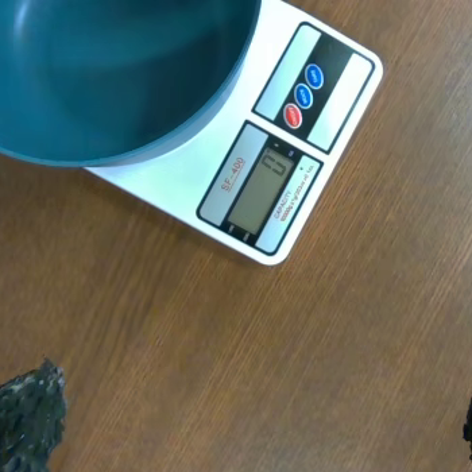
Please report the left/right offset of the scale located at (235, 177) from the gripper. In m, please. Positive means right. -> -0.02
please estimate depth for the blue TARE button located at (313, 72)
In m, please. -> 0.28
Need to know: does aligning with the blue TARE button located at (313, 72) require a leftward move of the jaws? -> No.
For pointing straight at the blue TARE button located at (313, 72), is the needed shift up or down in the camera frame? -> up
